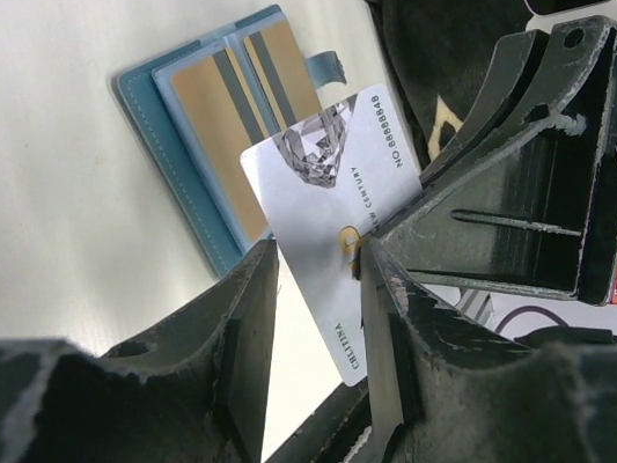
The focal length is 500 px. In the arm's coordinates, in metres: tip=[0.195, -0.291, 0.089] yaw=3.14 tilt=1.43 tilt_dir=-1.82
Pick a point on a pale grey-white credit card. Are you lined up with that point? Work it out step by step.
Pale grey-white credit card: at (332, 174)
Where the gripper would land if lowered straight down: (311, 251)
Error right in the image: about -0.003 m
Error up in the image: about 0.022 m
Image right, in the arm's axes = (cos(yaw), sin(yaw)) = (cos(3.14), sin(3.14)) = (-1.000, 0.002)
Image up, in the arm's axes = (-sin(yaw), cos(yaw)) = (-0.002, -1.000)
Move = error right * image right + error up * image up = -0.003 * (-1.000, 0.002) + 0.022 * (-0.002, -1.000) = (0.003, -0.022) m
Target = tip + move = (0.195, -0.291) + (0.003, -0.022) = (0.198, -0.313) m
Distance to move = sqrt(0.003^2 + (-0.022)^2) = 0.022 m
Lined up (within 0.02 m)? 0.022 >= 0.02, so no
